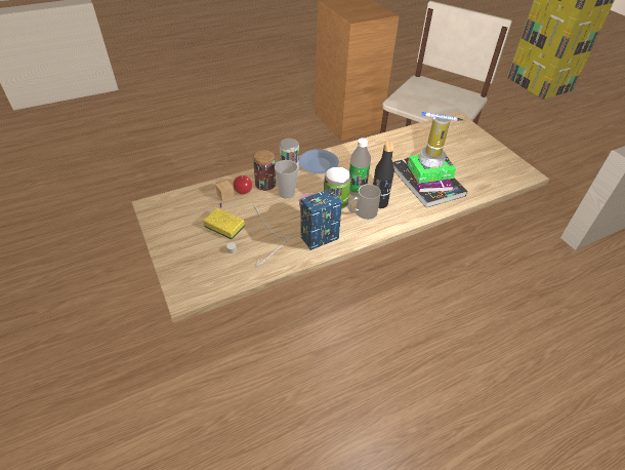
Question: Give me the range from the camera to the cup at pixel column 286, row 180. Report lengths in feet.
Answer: Approx. 4.8 feet.

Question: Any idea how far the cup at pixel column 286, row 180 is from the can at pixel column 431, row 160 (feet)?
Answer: Approx. 1.6 feet.

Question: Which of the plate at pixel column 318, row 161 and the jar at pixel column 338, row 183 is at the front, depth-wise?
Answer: The jar.

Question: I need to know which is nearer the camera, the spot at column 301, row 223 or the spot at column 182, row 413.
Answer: The spot at column 301, row 223.

